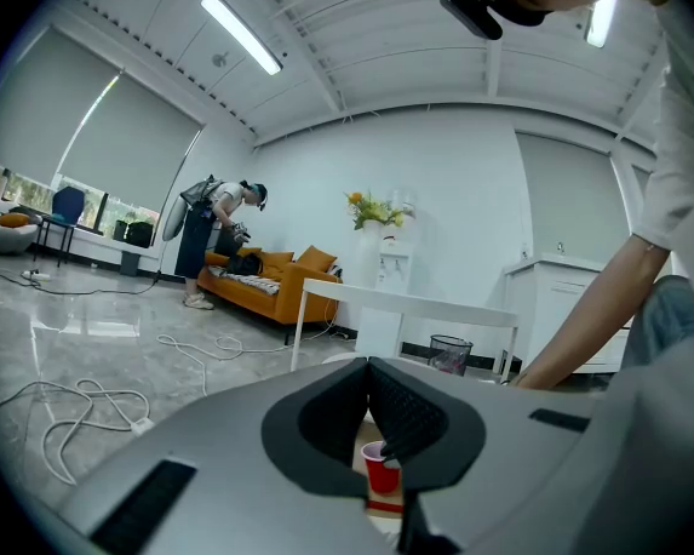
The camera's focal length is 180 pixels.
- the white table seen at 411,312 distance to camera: 0.8ft
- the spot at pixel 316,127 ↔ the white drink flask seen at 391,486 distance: Not found
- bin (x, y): 449,352
